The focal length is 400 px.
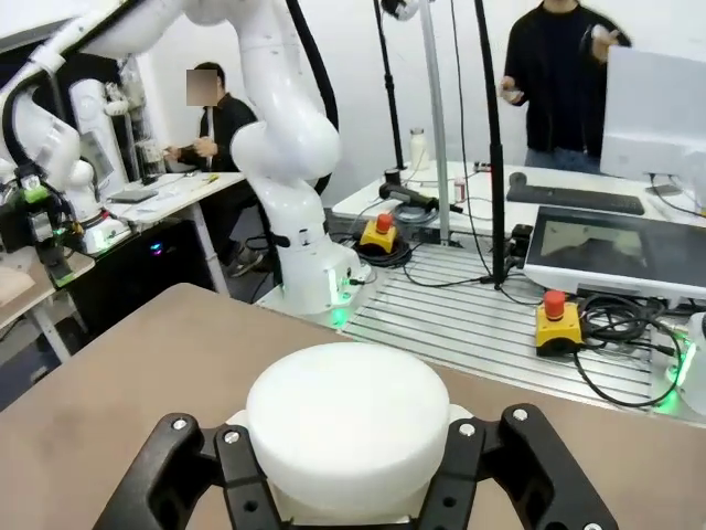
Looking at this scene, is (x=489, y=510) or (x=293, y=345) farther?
(x=293, y=345)

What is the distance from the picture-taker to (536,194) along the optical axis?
3.557 feet

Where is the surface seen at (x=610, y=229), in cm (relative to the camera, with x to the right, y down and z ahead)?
(65.0, -10.8, 85.0)

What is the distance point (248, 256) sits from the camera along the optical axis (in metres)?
2.721

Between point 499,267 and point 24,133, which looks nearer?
point 24,133

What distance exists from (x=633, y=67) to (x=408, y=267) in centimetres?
79.4

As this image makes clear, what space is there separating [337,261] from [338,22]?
240.1 centimetres

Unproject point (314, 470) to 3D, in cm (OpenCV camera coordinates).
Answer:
(-0.8, 4.4, 8.0)

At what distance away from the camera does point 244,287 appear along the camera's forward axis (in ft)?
8.514

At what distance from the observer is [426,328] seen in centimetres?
75.6

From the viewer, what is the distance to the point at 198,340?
0.594m

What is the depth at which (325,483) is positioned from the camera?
0.080m

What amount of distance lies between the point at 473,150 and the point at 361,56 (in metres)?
1.032

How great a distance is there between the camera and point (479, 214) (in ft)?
3.401

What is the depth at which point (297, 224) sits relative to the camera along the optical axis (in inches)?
29.66

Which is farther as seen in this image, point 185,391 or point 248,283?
point 248,283

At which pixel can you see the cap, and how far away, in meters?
(346,426), 0.091 meters

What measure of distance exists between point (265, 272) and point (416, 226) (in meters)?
1.821
